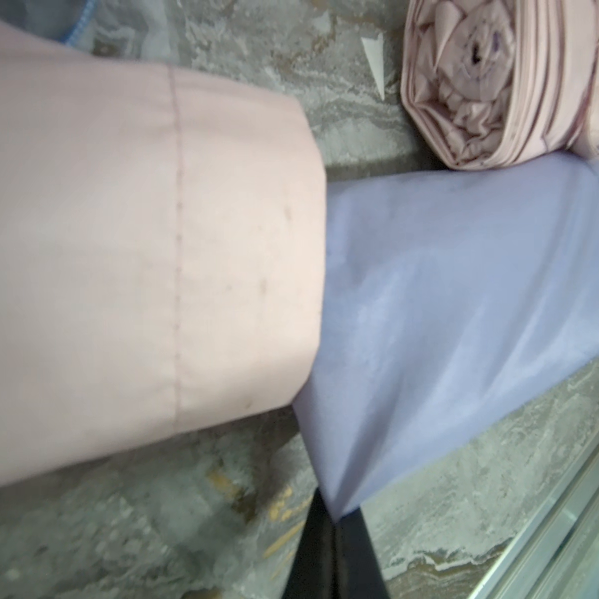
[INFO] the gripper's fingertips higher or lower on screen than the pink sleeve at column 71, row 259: Lower
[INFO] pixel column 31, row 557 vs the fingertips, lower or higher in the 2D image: Lower
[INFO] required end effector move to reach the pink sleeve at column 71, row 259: Left 38 millimetres, then up 72 millimetres, then back 16 millimetres
